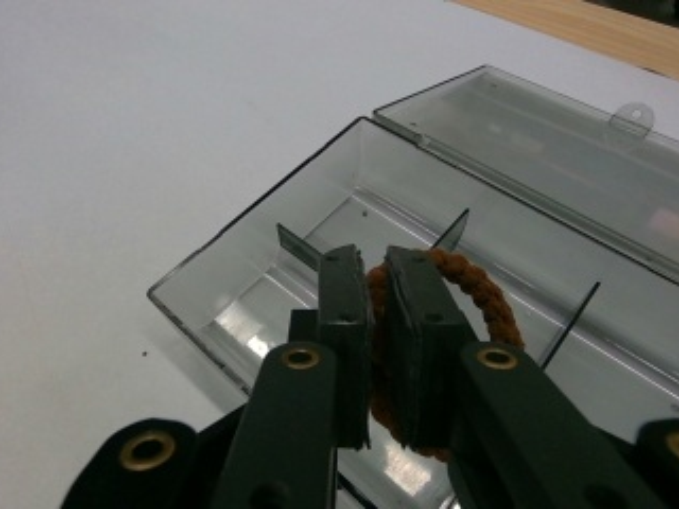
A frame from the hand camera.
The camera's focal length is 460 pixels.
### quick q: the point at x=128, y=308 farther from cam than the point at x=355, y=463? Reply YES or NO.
YES

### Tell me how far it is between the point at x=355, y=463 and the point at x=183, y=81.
26 centimeters

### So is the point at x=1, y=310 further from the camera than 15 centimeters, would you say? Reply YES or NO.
YES

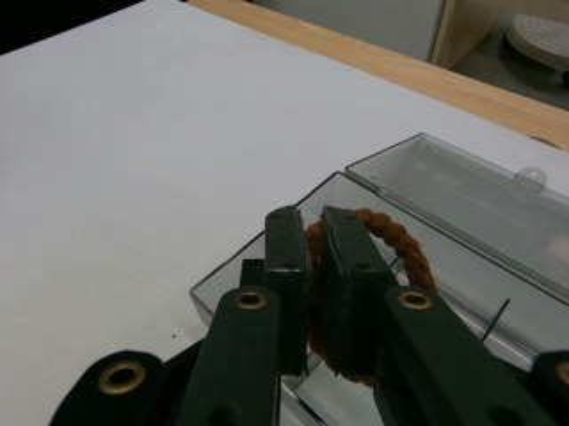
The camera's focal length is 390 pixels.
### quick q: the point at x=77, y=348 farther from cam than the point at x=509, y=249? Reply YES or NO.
NO

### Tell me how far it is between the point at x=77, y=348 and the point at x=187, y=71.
32 centimeters

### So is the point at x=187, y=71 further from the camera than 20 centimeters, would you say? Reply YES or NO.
YES

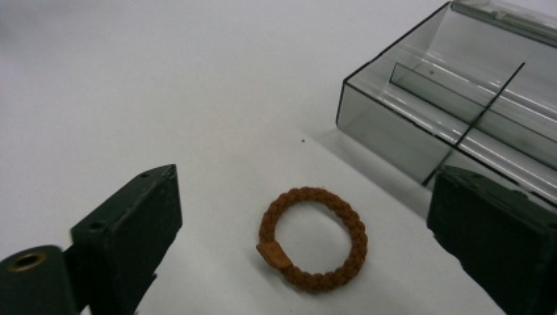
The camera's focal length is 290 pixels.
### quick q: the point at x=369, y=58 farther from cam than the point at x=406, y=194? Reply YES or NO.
YES

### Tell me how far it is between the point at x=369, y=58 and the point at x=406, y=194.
12 centimeters

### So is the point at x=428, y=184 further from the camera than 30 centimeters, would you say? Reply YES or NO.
NO

